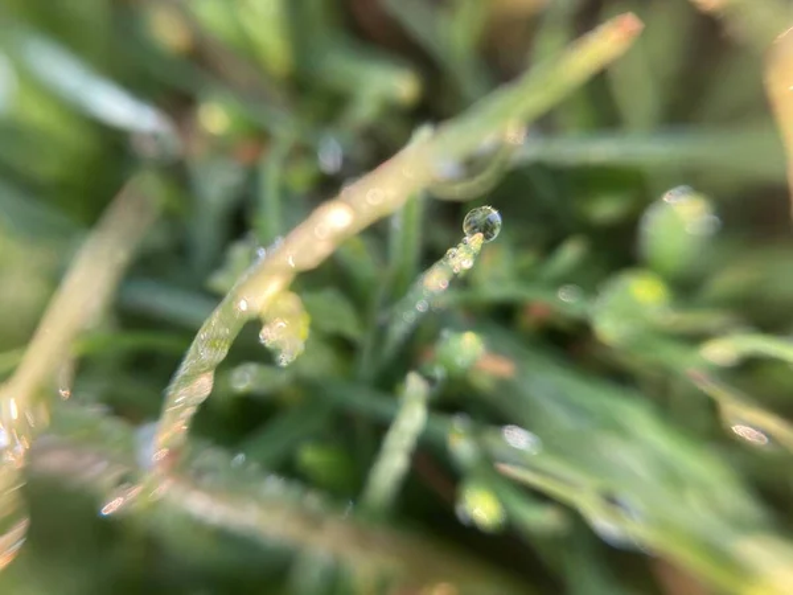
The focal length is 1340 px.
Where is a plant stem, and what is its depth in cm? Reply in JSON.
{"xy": [373, 209], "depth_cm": 8.3}
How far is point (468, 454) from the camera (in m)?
0.088
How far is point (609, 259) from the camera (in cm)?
10.4
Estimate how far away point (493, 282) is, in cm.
9.2
